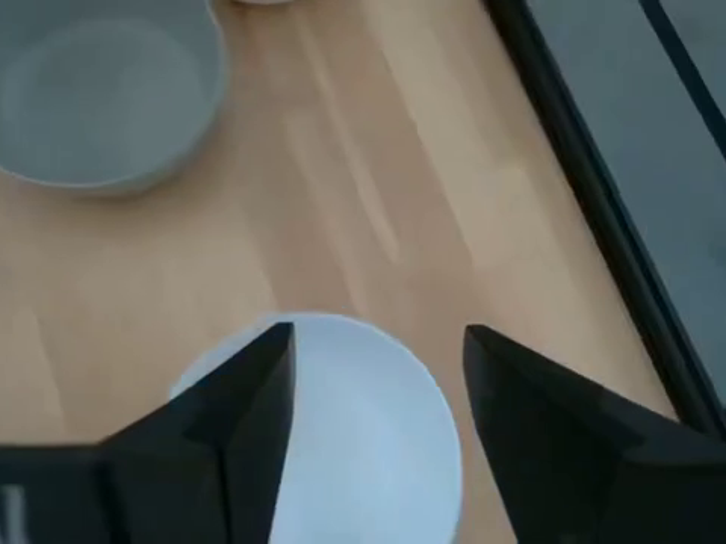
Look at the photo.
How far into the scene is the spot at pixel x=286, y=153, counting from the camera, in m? 0.336 metres
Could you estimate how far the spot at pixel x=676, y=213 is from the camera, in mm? 1481 millimetres
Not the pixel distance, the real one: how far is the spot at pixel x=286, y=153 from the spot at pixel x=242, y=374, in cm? 27.6 centimetres
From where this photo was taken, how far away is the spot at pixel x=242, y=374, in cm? 8.0 centimetres
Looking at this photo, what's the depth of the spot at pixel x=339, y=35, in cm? 36.2 centimetres
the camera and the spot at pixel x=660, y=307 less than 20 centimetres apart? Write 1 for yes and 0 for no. 0
